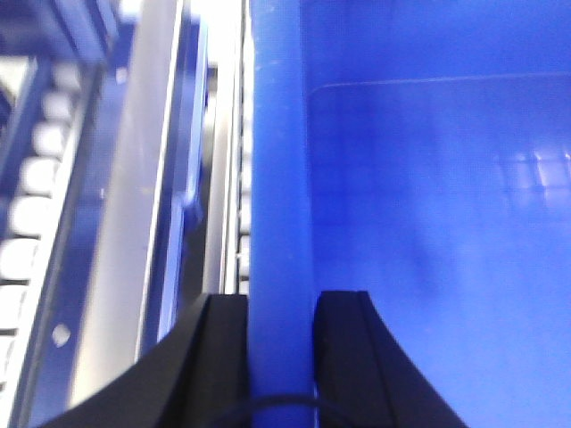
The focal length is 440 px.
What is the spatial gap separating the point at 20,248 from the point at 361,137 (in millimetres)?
263

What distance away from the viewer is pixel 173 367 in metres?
0.078

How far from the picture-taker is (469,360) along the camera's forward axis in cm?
24.7

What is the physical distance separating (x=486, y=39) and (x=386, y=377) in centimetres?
26.8

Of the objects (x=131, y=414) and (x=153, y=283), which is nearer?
(x=131, y=414)

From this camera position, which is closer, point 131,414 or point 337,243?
point 131,414

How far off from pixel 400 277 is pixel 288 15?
18.3 cm

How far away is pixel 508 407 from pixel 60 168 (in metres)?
0.359

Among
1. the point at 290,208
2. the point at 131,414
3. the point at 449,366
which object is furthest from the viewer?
the point at 449,366

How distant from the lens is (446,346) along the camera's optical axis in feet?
0.810

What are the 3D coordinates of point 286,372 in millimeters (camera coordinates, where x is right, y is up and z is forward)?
(3, -36, 90)

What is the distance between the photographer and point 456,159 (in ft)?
0.952

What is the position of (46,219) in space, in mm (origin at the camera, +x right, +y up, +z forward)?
(-177, -18, 345)

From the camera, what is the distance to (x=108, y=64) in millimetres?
415

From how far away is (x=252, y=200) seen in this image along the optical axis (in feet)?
0.346

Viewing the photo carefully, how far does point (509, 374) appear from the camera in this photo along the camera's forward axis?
0.819 feet

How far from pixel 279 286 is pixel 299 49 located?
6.6cm

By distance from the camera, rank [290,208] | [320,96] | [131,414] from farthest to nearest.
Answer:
1. [320,96]
2. [290,208]
3. [131,414]

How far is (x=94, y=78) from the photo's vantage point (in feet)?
1.358

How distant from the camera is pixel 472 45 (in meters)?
0.286

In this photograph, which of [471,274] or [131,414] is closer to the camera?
[131,414]

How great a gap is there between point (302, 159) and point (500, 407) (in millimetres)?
219

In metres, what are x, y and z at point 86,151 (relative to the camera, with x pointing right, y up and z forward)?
(-0.160, 0.039, 0.378)
